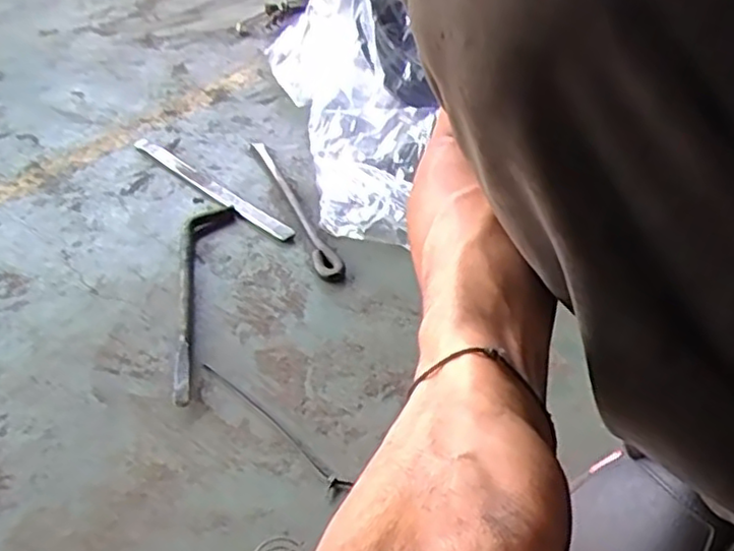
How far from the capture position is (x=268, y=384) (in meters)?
0.580

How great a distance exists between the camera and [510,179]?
0.231 meters

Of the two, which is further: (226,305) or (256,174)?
(256,174)

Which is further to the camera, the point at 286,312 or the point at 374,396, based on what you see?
the point at 286,312

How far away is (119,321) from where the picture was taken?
2.066 ft

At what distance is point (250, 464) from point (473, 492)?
1.261 feet

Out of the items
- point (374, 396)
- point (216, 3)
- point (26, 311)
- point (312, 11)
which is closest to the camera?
point (374, 396)

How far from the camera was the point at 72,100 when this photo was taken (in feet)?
3.362

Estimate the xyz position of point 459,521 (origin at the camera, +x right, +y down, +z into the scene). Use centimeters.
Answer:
(2.0, 5.4, 15.6)

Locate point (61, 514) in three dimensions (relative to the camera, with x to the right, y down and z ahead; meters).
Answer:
(-0.210, 0.165, 0.484)

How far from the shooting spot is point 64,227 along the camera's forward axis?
0.758 meters

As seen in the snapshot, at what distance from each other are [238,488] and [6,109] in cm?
74.7

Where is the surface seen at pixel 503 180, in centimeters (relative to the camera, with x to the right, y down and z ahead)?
(4.6, -3.2, 23.5)

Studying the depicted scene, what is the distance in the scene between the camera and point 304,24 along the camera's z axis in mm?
1032

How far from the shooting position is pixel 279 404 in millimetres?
564

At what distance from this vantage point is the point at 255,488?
503mm

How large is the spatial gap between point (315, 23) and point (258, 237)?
0.416 metres

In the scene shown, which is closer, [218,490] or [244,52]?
[218,490]

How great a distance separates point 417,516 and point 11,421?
18.80 inches

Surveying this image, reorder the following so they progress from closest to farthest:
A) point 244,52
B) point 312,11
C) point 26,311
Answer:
point 26,311
point 312,11
point 244,52

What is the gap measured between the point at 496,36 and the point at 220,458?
41.6cm

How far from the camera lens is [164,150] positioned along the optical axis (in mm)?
887

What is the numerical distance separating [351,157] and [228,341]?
0.281 meters
